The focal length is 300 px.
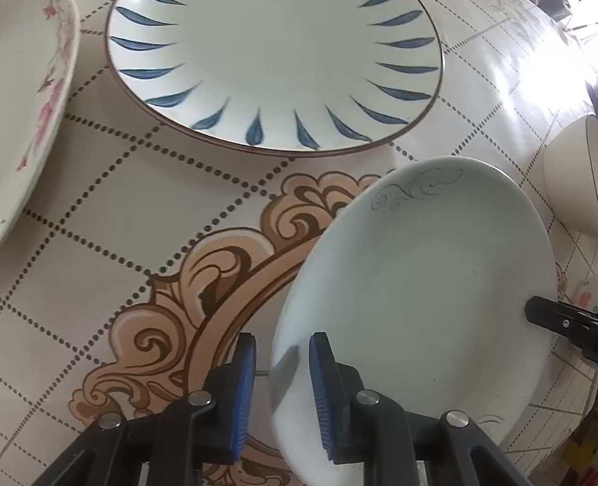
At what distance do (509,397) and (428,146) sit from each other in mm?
181

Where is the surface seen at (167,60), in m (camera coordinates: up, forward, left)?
(0.092, 0.118, 0.063)

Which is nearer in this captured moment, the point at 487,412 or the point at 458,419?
the point at 458,419

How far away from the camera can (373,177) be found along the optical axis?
0.481ft

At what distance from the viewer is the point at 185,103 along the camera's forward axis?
0.113m

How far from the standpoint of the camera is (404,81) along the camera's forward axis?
0.443ft

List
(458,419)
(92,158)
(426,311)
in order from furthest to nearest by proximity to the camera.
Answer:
1. (426,311)
2. (92,158)
3. (458,419)

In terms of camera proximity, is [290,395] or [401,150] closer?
[290,395]

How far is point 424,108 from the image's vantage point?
0.122 metres

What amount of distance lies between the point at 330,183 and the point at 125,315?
0.117 m

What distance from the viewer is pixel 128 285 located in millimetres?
120

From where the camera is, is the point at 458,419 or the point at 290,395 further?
the point at 290,395

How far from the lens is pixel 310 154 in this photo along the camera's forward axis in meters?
0.107

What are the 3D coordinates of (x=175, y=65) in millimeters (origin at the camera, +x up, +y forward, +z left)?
(90, 120, 59)

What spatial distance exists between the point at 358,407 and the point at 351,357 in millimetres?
68

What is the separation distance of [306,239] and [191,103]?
0.269ft

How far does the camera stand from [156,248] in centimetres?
12.3

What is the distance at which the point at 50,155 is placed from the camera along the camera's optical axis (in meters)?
0.109

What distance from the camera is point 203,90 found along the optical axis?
12.5cm

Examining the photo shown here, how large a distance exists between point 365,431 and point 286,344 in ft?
0.179

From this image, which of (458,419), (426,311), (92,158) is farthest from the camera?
(426,311)

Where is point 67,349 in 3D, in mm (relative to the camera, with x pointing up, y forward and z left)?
(-53, 111, 118)

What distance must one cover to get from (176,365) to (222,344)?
0.025 m
